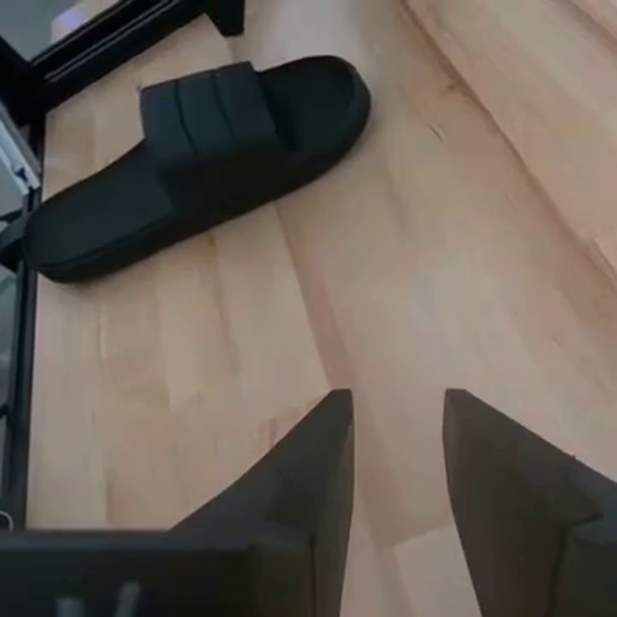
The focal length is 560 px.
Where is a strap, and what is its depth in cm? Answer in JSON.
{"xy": [209, 129], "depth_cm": 32.9}
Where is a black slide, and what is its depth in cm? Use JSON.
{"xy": [247, 129], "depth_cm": 32.7}
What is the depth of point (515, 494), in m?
0.072
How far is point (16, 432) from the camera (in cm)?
35.0
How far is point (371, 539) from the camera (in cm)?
23.6
